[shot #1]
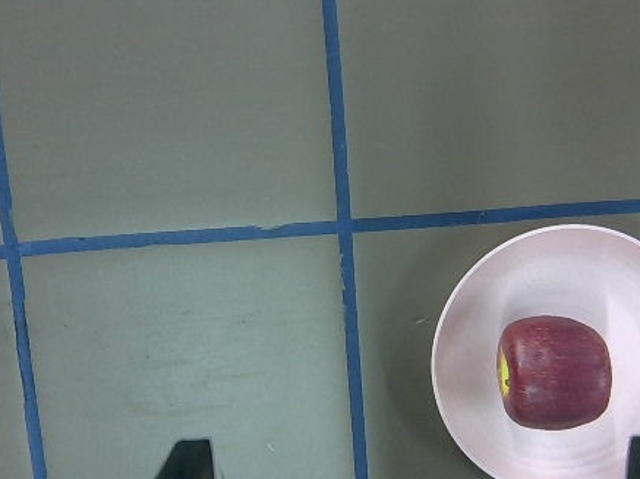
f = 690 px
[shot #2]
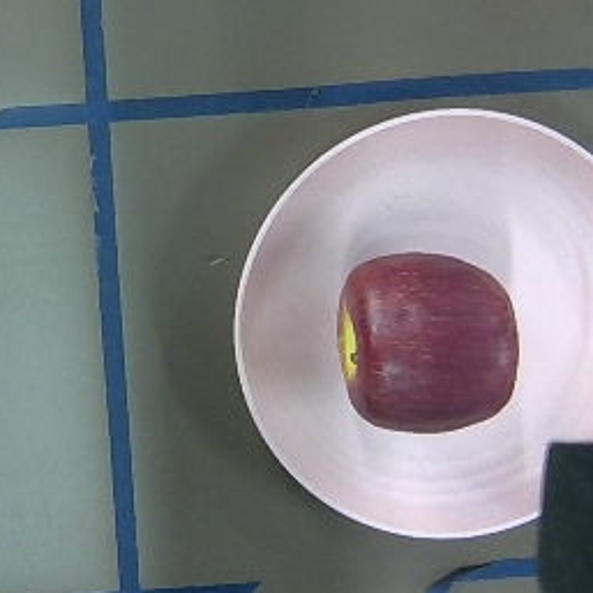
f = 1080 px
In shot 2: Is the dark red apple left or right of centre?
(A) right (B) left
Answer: A
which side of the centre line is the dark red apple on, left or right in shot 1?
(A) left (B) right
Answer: B
